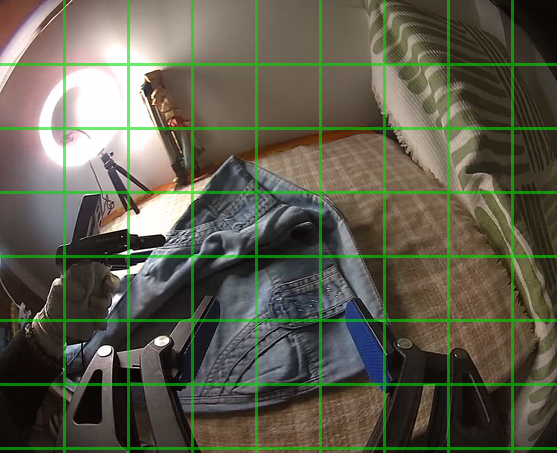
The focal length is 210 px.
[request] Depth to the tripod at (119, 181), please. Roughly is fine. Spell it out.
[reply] eighteen inches
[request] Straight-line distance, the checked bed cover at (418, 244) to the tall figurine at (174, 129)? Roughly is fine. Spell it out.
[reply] twenty-one inches
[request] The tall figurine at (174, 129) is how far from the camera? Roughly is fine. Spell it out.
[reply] sixteen inches
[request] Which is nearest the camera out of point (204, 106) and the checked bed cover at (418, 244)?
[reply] the checked bed cover at (418, 244)
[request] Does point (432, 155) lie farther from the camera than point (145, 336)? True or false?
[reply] true
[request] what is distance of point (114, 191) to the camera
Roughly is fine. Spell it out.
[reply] twenty-two inches
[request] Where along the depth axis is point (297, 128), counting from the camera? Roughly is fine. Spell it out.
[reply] twenty-one inches
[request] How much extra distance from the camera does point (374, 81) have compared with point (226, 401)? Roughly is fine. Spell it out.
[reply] nine inches
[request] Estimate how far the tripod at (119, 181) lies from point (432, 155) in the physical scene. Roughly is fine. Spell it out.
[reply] thirty inches
